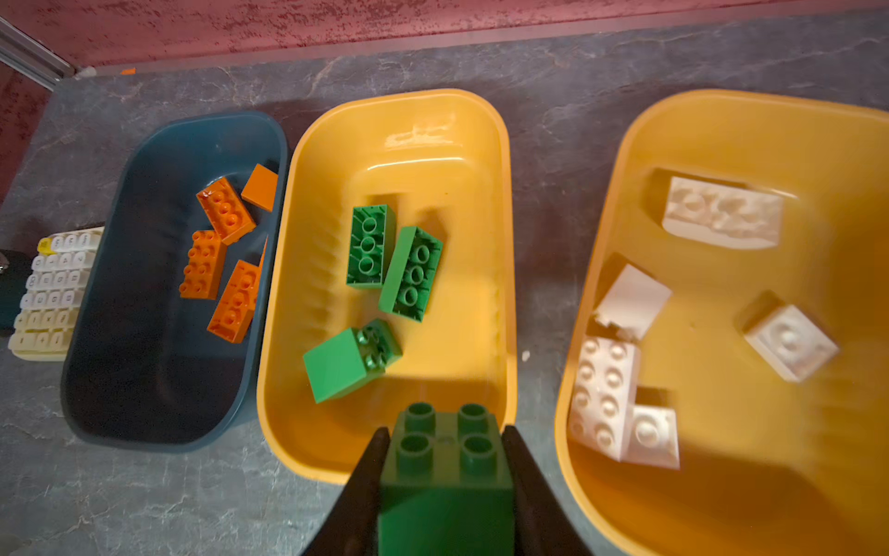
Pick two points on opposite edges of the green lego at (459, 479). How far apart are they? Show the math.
Real size ≈ 2.8 cm
Opposite edges: (380, 479), (511, 479)
Apparent size = 511 - 380 = 131 px
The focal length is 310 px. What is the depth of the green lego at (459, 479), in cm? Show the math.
Distance from the camera = focal length * real size / apparent size = 310 * 2.8 / 131 = 6.6 cm
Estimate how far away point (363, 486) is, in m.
0.066
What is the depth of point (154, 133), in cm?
27.6
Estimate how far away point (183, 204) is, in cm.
31.5
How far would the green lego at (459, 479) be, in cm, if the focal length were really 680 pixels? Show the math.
Distance from the camera = focal length * real size / apparent size = 680 * 2.8 / 131 = 14.5 cm
